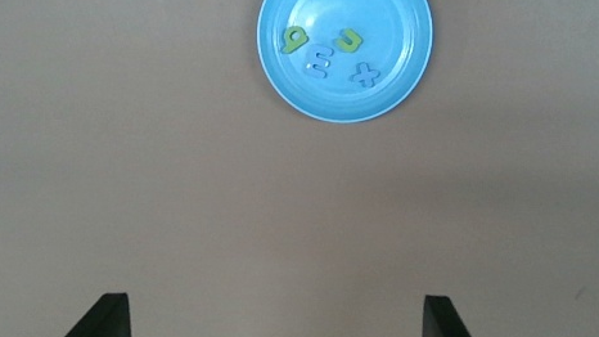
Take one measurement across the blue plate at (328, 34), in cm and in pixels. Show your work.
Physical span ≈ 20.1 cm
Edges: (257, 34), (433, 34)
Span in the image = 433 - 257 = 176 px
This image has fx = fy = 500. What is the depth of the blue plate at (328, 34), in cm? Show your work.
Distance from the camera = focal length × physical span / span in the image = 500 × 20.1 / 176 = 57.1 cm
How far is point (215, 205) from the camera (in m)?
0.640
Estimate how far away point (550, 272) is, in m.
0.633
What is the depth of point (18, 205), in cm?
65.3
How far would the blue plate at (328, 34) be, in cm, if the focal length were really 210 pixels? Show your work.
Distance from the camera = focal length × physical span / span in the image = 210 × 20.1 / 176 = 24.0 cm
